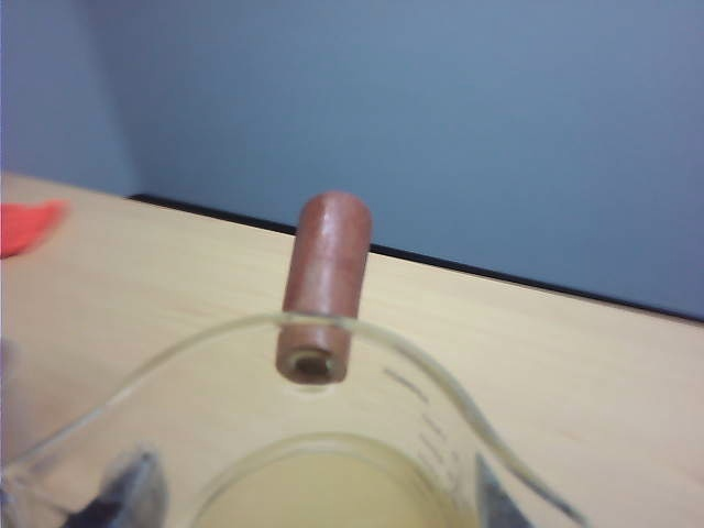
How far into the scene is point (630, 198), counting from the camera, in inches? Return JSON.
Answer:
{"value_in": 57.8}
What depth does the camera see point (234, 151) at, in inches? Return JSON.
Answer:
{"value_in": 80.0}
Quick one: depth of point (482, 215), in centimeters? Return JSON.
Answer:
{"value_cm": 168.1}
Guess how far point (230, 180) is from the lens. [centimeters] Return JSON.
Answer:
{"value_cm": 213.3}
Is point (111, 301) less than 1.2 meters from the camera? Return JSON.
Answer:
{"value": true}
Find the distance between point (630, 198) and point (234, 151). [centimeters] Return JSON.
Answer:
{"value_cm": 143.8}
